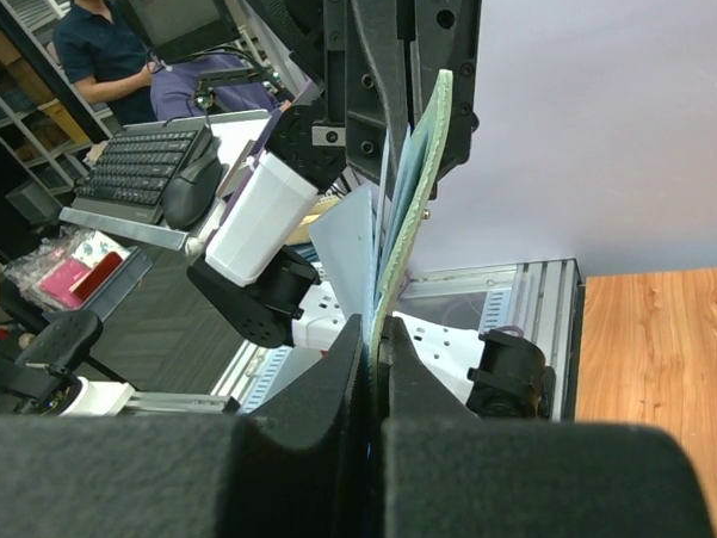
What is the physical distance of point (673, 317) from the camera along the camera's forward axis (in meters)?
0.610

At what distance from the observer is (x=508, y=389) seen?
1.557 feet

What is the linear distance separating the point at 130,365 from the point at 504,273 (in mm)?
2443

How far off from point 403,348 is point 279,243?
1.166 feet

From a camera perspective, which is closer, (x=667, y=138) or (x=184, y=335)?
(x=667, y=138)

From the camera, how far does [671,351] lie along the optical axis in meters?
0.579

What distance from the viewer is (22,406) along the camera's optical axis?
897mm

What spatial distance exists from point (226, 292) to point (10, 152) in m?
4.786

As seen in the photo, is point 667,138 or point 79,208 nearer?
point 667,138

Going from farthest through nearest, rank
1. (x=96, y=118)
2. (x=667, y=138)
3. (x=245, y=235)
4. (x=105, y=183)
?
(x=96, y=118), (x=105, y=183), (x=667, y=138), (x=245, y=235)

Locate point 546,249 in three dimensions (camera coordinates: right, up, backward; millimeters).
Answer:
(292, 30, -772)

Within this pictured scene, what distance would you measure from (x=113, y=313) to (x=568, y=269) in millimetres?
3234

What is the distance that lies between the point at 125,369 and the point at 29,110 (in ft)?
8.904

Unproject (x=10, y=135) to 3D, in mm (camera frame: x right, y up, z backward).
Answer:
(-2780, 1074, -4299)

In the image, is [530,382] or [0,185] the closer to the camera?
[530,382]

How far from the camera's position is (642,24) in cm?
52.0

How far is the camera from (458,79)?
0.749 ft

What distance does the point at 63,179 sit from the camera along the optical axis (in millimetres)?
4527

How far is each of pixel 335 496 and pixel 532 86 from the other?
638mm

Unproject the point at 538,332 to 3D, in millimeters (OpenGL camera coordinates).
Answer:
(250, -87, -692)

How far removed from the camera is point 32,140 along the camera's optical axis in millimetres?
4316

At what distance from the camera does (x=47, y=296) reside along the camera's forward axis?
3.223 meters

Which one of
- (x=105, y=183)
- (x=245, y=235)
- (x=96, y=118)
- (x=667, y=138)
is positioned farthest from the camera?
(x=96, y=118)
